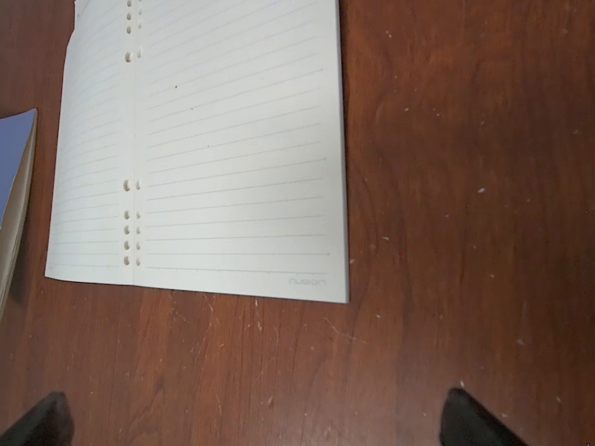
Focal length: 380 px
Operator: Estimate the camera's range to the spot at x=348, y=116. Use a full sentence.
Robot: The spot at x=348, y=116 lies at roughly 16.9 centimeters from the camera.
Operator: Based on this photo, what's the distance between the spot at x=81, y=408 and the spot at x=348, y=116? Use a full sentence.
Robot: The Euclidean distance from the spot at x=81, y=408 to the spot at x=348, y=116 measures 27.2 centimeters.
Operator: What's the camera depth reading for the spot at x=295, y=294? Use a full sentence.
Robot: The estimated depth of the spot at x=295, y=294 from the camera is 17.6 centimeters.
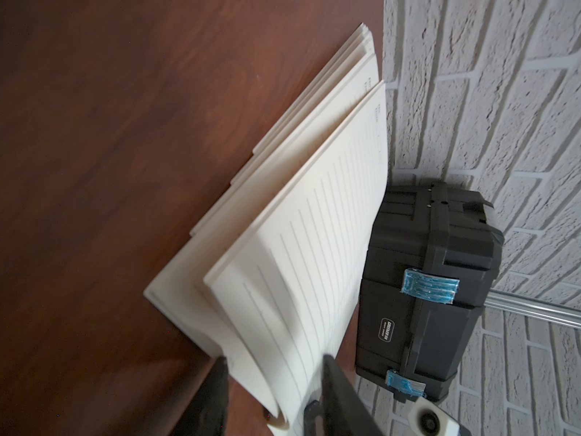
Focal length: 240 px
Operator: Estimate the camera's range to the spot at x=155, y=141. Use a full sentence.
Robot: The spot at x=155, y=141 lies at roughly 6.6 centimeters from the camera.
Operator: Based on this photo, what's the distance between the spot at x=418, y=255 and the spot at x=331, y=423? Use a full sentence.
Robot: The Euclidean distance from the spot at x=418, y=255 to the spot at x=331, y=423 measures 34.3 centimeters.
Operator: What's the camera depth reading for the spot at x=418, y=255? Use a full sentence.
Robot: The estimated depth of the spot at x=418, y=255 from the camera is 37.0 centimeters.
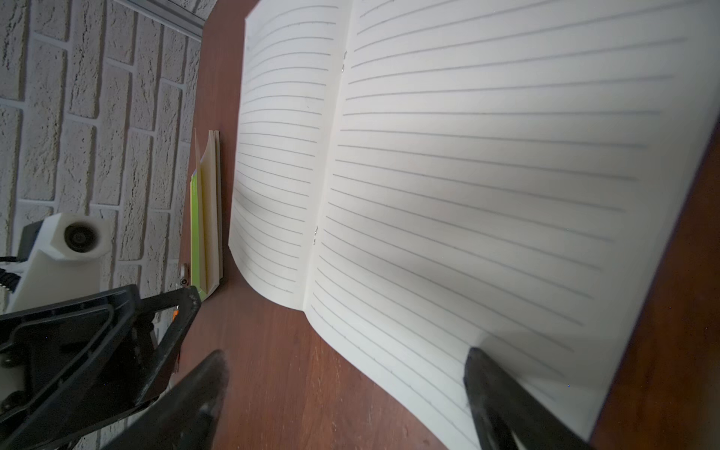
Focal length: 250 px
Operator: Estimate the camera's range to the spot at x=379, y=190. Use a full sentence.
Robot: The spot at x=379, y=190 lies at roughly 13.0 centimeters from the camera.
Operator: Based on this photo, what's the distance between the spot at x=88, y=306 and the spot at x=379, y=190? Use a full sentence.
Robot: The Euclidean distance from the spot at x=88, y=306 to the spot at x=379, y=190 measures 18.8 centimeters.
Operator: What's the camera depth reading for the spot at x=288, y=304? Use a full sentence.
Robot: The estimated depth of the spot at x=288, y=304 from the camera is 19.5 centimeters.
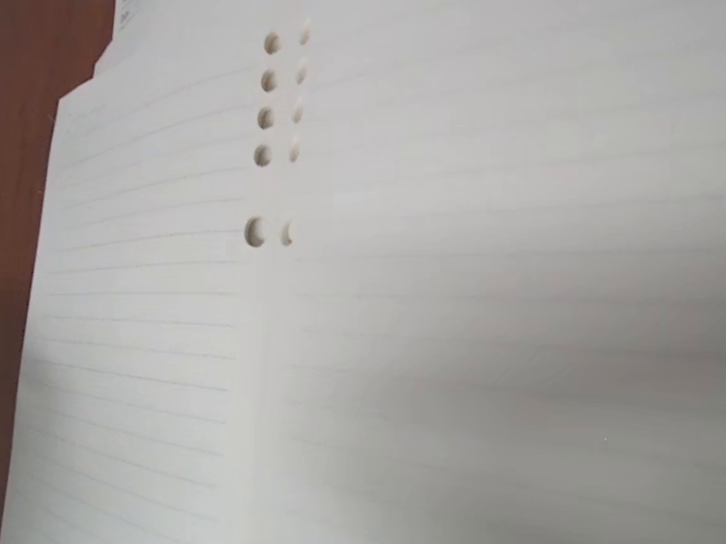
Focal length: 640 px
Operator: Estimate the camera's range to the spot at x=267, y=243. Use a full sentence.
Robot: The spot at x=267, y=243 lies at roughly 17.9 centimeters from the camera.
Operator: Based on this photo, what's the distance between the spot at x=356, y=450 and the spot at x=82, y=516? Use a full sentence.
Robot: The Euclidean distance from the spot at x=356, y=450 to the spot at x=82, y=516 measures 12.6 centimeters.
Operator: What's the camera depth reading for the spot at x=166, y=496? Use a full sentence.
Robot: The estimated depth of the spot at x=166, y=496 from the camera is 18.4 centimeters.
